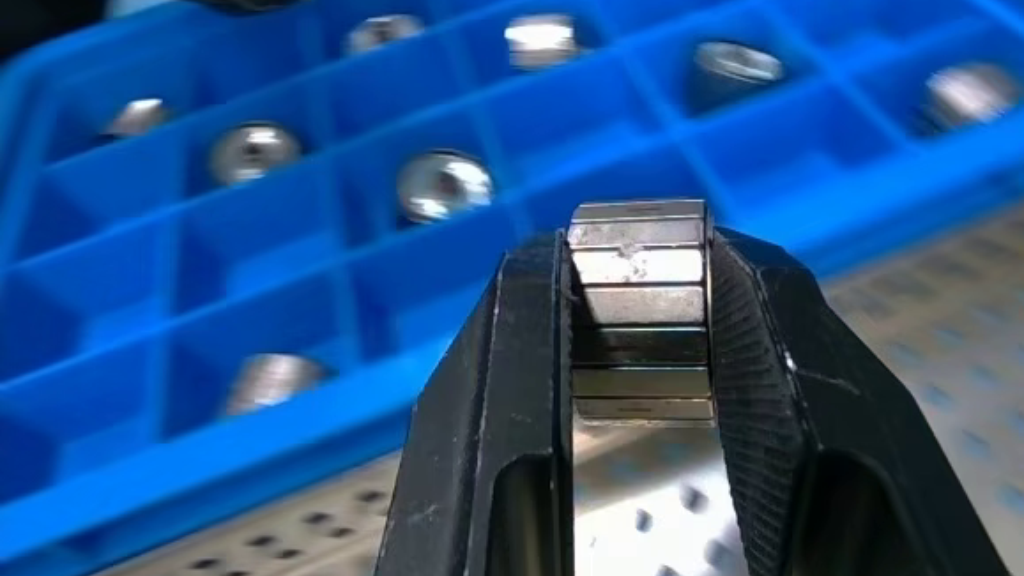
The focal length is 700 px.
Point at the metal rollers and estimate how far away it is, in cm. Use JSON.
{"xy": [639, 294], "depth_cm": 9.1}
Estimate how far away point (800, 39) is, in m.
0.218
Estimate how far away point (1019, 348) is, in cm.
17.2
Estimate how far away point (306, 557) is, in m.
0.160
